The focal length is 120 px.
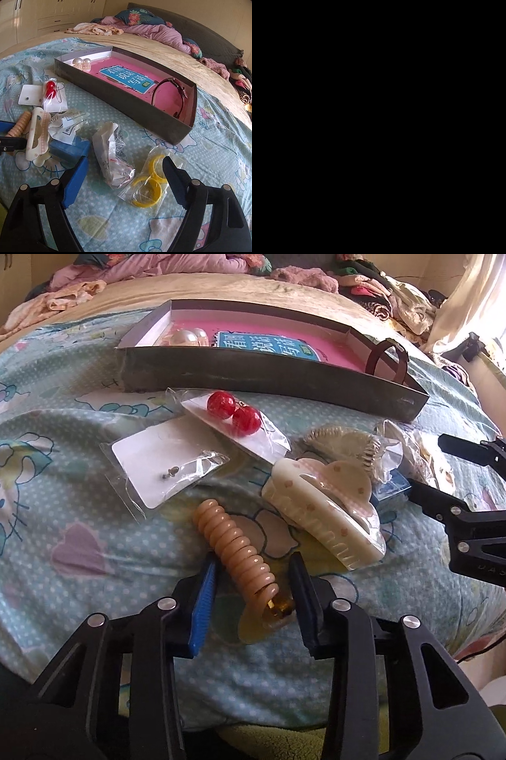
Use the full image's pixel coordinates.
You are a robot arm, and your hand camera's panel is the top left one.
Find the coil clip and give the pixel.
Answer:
(19, 126)

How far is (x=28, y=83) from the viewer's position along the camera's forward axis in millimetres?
186

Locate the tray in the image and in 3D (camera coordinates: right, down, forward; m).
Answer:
[127, 104], at (0.002, -0.030, 0.170)

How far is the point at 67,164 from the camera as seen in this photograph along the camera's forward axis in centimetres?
12.0

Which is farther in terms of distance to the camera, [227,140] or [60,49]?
[60,49]

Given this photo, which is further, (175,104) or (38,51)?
(38,51)

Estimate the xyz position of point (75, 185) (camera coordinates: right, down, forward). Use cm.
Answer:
(-3.9, 4.5, 7.7)

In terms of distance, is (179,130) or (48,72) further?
(48,72)

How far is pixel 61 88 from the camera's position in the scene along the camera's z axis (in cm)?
17.7

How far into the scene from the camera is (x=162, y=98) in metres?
0.236

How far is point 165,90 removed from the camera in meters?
0.267

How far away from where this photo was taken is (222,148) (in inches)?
7.30

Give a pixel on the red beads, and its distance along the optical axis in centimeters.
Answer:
[50, 90], 15.0 centimeters

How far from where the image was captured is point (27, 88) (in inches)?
5.99

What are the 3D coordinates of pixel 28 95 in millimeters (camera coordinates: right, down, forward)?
(-169, -53, 150)

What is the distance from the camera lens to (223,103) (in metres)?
0.387

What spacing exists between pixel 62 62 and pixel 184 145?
266 millimetres

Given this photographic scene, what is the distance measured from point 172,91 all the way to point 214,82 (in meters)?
0.593

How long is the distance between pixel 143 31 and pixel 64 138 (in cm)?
153.2

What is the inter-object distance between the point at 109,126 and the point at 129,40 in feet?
2.802
